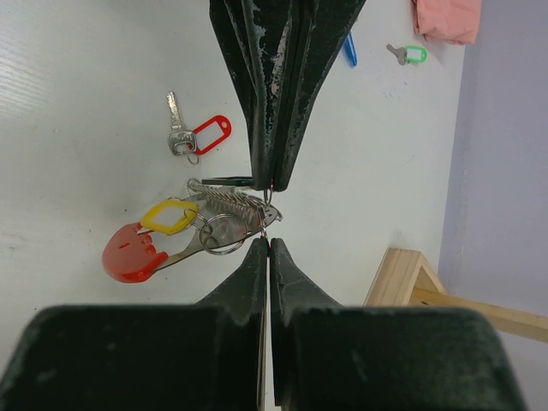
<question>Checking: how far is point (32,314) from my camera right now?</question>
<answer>Point (32,314) sits about 219 millimetres away.</answer>
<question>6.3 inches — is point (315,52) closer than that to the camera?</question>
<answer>yes</answer>
